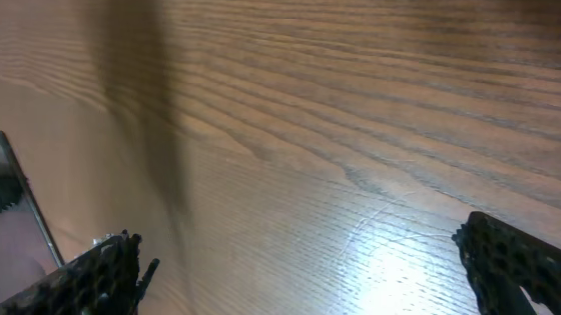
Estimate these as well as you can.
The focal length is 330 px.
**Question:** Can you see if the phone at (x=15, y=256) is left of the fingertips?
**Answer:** Yes

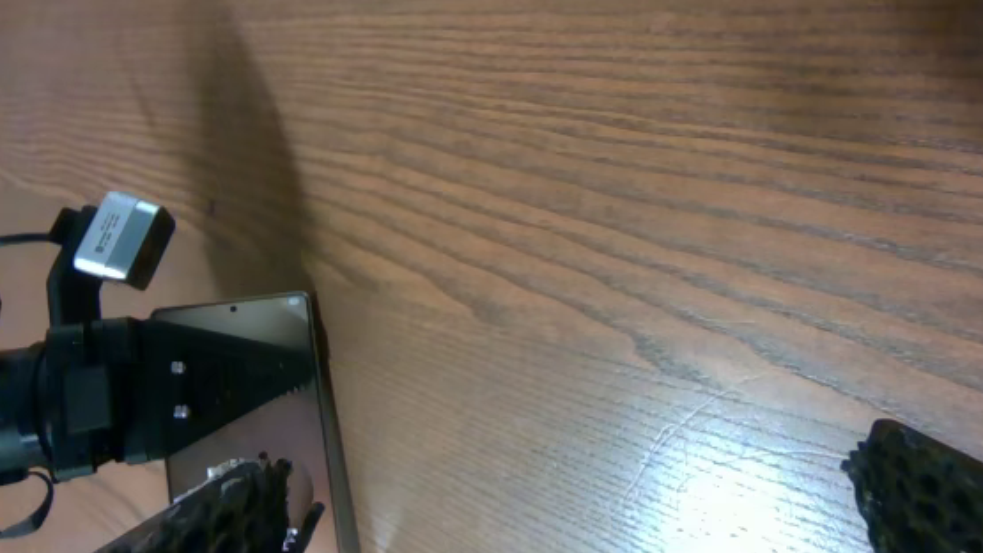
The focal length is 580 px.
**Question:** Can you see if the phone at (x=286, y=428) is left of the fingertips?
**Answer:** Yes

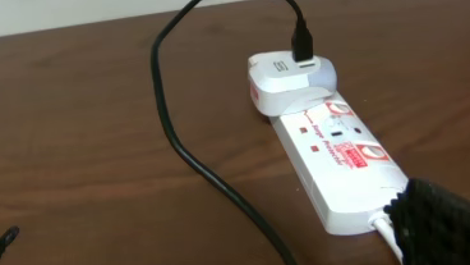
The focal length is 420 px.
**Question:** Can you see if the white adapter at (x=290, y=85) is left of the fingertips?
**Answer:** No

